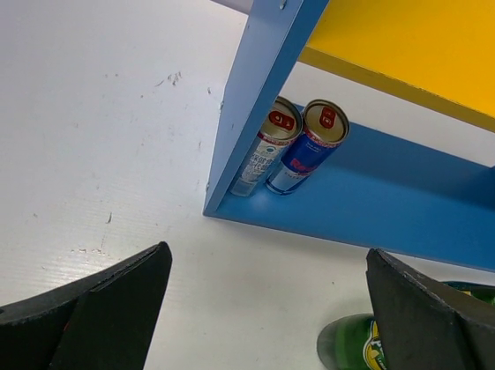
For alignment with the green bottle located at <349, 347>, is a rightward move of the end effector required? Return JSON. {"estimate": true}
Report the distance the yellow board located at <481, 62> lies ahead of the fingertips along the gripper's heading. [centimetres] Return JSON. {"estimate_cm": 15.5}
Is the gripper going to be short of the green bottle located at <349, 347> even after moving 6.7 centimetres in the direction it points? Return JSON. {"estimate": false}
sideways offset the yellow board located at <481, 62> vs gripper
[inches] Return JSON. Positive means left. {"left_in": -5.7}
